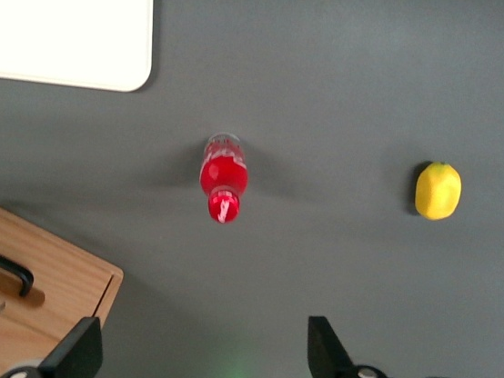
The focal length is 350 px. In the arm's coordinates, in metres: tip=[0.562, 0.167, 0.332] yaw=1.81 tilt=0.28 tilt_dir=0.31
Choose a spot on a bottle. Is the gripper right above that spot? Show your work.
Bottle: pixel (225, 175)
Spot straight below the gripper: (208, 170)
Gap right in the picture ≈ 0.017 m
Gap up in the picture ≈ -0.002 m
Picture right, in the arm's axes = (cos(yaw), sin(yaw)) = (cos(1.81), sin(1.81)) = (-0.237, 0.972)
Picture up, in the arm's axes = (-sin(yaw), cos(yaw)) = (-0.972, -0.237)
Move = gap right × picture right + gap up × picture up = 0.017 × (-0.237, 0.972) + (-0.002) × (-0.972, -0.237) = (-0.002, 0.017) m
Target = tip + move = (0.562, 0.167) + (-0.002, 0.017) = (0.560, 0.184) m
Length of the move = √((-0.002)² + 0.017²) = 0.017 m
Lined up (within 0.02 m)? 0.017 < 0.02, so yes
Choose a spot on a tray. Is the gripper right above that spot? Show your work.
Tray: pixel (64, 39)
Spot straight below the gripper: (208, 170)
Gap right in the picture ≈ -0.167 m
Gap up in the picture ≈ 0.129 m
Picture right, in the arm's axes = (cos(yaw), sin(yaw)) = (cos(1.81), sin(1.81)) = (-0.237, 0.972)
Picture up, in the arm's axes = (-sin(yaw), cos(yaw)) = (-0.972, -0.237)
Move = gap right × picture right + gap up × picture up = -0.167 × (-0.237, 0.972) + 0.129 × (-0.972, -0.237) = (-0.086, -0.193) m
Target = tip + move = (0.562, 0.167) + (-0.086, -0.193) = (0.476, -0.026) m
Length of the move = √((-0.086)² + (-0.193)²) = 0.211 m
Lined up (within 0.02 m)? 0.211 ≥ 0.02, so no
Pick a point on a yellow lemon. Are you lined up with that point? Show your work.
Yellow lemon: pixel (438, 190)
Spot straight below the gripper: (208, 170)
Gap right in the picture ≈ 0.297 m
Gap up in the picture ≈ -0.060 m
Picture right, in the arm's axes = (cos(yaw), sin(yaw)) = (cos(1.81), sin(1.81)) = (-0.237, 0.972)
Picture up, in the arm's axes = (-sin(yaw), cos(yaw)) = (-0.972, -0.237)
Move = gap right × picture right + gap up × picture up = 0.297 × (-0.237, 0.972) + (-0.060) × (-0.972, -0.237) = (-0.012, 0.303) m
Target = tip + move = (0.562, 0.167) + (-0.012, 0.303) = (0.550, 0.470) m
Length of the move = √((-0.012)² + 0.303²) = 0.303 m
Lined up (within 0.02 m)? 0.303 ≥ 0.02, so no
